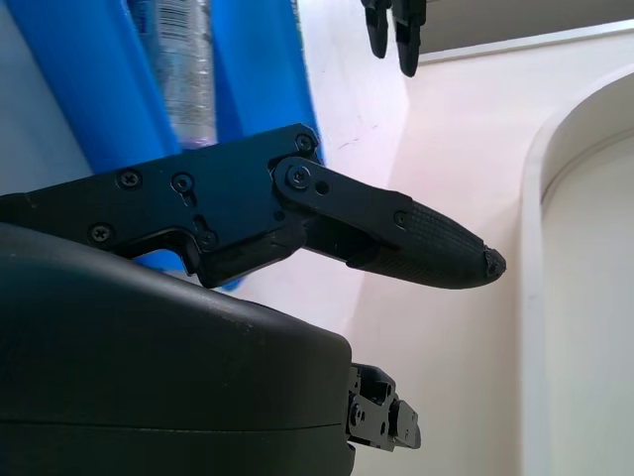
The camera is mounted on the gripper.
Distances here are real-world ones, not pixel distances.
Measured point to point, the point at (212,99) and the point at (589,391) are 42.2 cm apart.
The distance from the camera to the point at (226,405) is 6.3 cm.
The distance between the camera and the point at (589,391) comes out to 37.4 cm.
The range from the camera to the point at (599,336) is 39.4 cm.
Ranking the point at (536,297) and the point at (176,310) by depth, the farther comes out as the point at (536,297).
